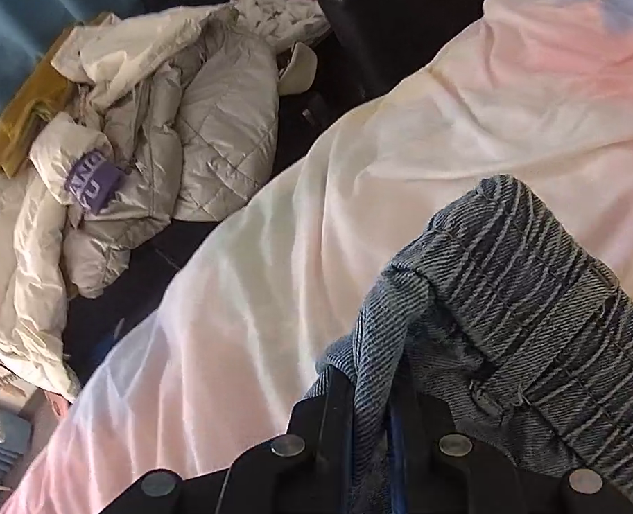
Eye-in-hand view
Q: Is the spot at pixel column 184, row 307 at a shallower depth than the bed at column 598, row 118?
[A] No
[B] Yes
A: A
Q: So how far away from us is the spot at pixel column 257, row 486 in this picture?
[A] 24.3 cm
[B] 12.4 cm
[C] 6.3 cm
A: C
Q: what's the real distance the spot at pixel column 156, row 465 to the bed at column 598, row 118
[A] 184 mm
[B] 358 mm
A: B
